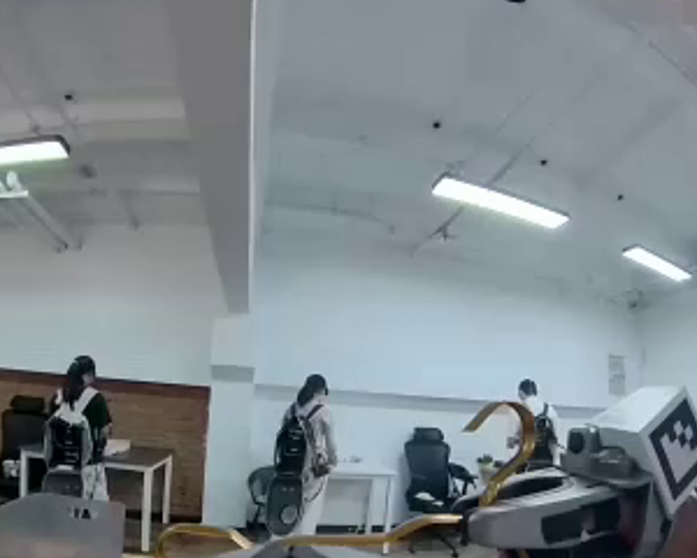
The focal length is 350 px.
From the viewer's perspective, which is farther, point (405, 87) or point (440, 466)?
point (440, 466)

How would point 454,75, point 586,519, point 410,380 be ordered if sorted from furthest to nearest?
point 410,380 → point 454,75 → point 586,519

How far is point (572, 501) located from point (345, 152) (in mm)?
3075

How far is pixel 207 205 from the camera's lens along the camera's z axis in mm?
1590

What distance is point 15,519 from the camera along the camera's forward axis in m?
0.42

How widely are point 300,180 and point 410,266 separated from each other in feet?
5.13

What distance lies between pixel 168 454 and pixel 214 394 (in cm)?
74.1

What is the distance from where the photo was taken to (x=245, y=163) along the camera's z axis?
4.430 feet

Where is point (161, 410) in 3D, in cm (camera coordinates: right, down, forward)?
(-181.1, 122.4, 291.0)

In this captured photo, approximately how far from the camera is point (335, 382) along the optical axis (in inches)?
135.23

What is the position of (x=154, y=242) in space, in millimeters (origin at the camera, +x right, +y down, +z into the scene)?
(-2023, -466, 3444)

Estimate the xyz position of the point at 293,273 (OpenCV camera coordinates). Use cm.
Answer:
(-56.1, -7.0, 367.6)

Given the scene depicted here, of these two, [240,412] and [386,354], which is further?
[386,354]

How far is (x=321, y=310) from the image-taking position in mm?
3633

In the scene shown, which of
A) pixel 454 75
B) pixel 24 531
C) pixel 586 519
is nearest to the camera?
pixel 586 519

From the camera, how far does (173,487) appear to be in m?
2.67

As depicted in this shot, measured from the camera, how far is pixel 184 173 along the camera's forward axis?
298.0 centimetres

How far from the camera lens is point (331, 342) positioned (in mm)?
3553

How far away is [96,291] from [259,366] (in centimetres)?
190.3

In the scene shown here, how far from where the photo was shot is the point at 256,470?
288.5 cm

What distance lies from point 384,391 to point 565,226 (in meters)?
2.72

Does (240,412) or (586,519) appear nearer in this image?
(586,519)

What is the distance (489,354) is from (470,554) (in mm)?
2214
